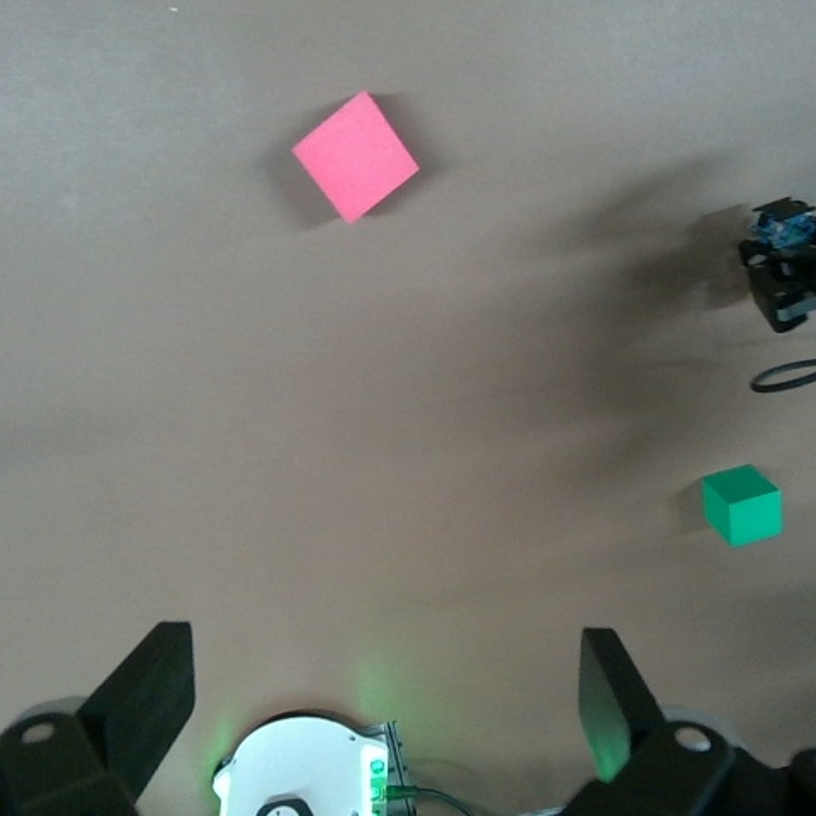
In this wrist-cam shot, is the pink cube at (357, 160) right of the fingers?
No.
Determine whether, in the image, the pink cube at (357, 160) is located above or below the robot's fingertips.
Above.
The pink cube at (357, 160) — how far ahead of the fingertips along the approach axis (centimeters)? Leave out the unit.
28
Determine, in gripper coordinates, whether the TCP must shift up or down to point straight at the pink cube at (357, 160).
up
